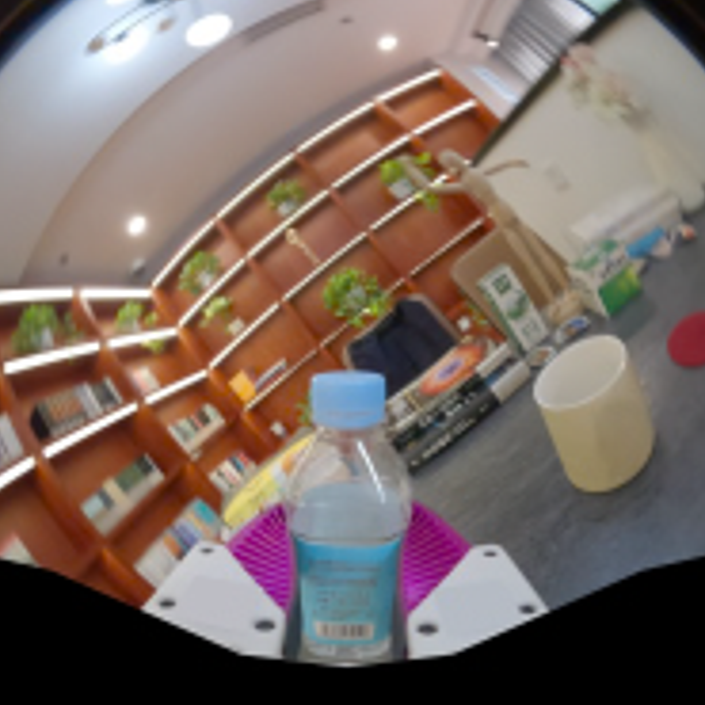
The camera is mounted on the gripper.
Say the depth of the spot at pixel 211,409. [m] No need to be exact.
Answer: Approximately 2.4 metres
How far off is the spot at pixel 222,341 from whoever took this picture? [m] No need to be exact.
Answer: Approximately 2.6 metres
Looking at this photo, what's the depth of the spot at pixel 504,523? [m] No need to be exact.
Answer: Approximately 0.2 metres
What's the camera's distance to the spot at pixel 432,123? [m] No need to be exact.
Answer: Approximately 2.1 metres
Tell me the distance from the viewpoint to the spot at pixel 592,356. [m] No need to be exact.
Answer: Approximately 0.2 metres
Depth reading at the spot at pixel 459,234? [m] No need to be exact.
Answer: Approximately 2.3 metres
